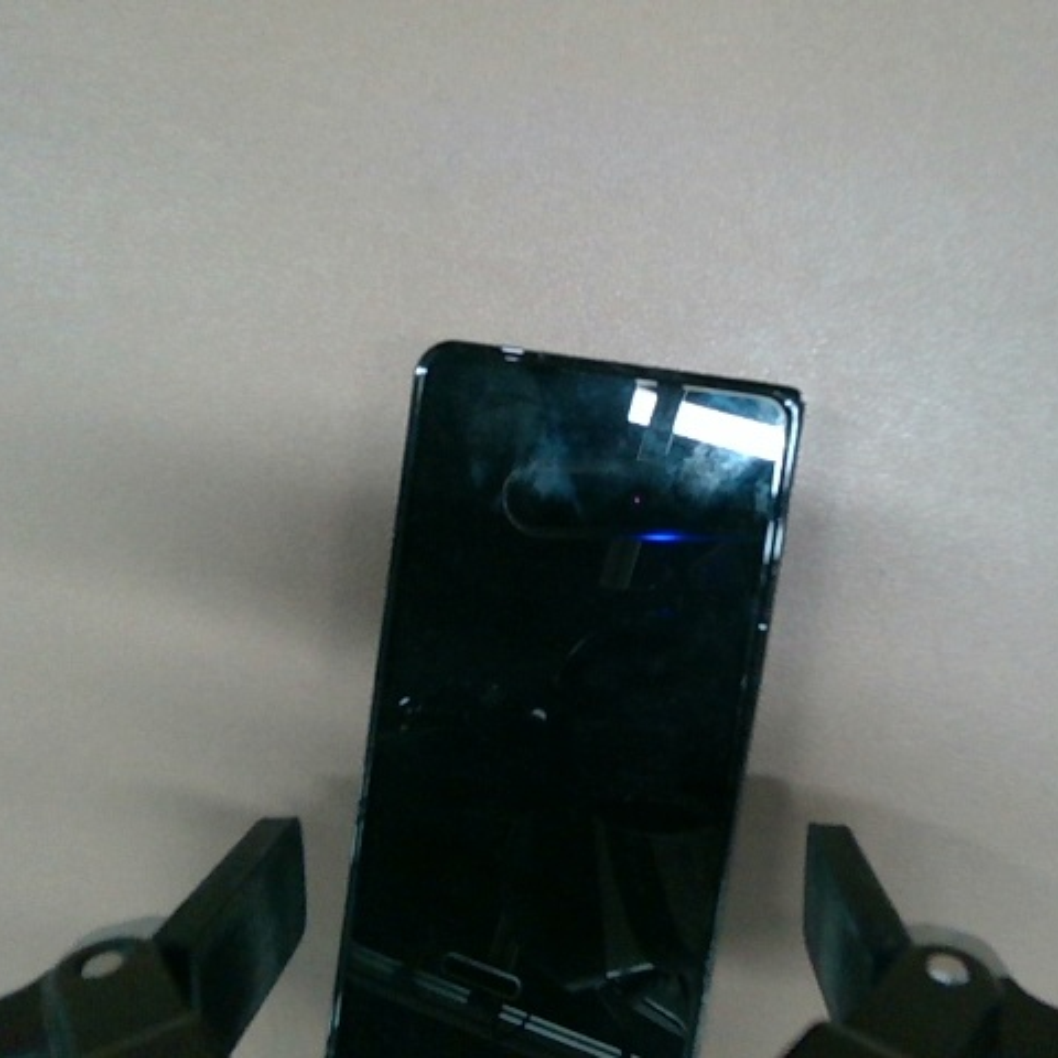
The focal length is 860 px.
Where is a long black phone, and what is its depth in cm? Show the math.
Pixel: (563, 706)
Edges: (374, 697), (747, 746)
Apparent size = sqrt((747 - 374)^2 + (746 - 697)^2) = 376 px
True size ≈ 6.5 cm
Distance from the camera = focal length * true size / apparent size = 860 * 6.5 / 376 = 14.9 cm
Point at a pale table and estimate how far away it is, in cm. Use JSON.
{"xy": [1010, 267], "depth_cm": 15.8}
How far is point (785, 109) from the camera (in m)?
0.158
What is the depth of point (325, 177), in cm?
16.4
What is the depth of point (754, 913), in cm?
17.0
